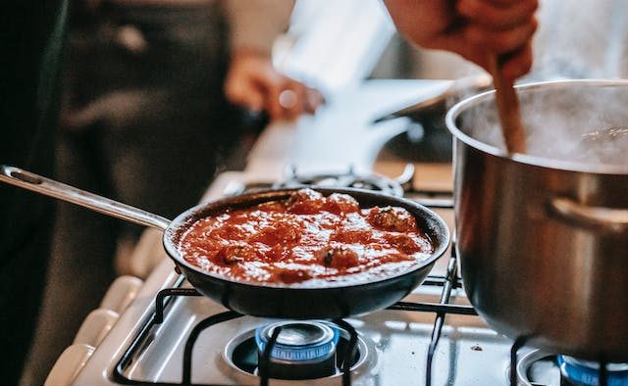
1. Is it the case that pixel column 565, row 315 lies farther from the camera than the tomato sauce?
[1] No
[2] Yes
1
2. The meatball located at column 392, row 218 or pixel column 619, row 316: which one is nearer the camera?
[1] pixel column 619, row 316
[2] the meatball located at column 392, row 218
1
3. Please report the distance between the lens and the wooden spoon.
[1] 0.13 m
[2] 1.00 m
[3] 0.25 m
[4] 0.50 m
2
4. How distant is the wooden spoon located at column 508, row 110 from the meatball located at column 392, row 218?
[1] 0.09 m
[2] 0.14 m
2
